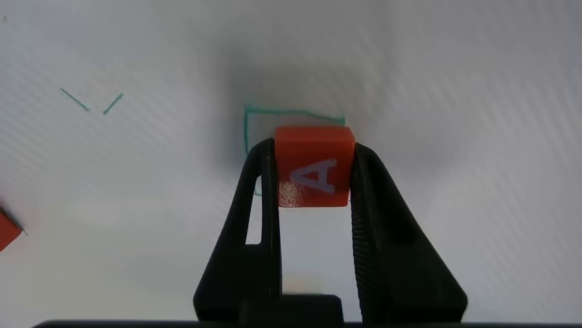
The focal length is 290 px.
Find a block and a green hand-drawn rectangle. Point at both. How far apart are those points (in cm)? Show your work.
Block: at (314, 169), depth ≈ 10.9 cm
Green hand-drawn rectangle: at (250, 118), depth ≈ 11.8 cm
Difference across the image ≈ 3.2 cm
Depth difference = 11.8 − 10.9 = 0.9 cm
Total distance = √(difference across the image² + depth difference²) = √(3.2² + 0.9²) = 3.3 cm
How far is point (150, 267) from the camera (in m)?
0.161
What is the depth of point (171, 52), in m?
0.105
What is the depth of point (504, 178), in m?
0.132
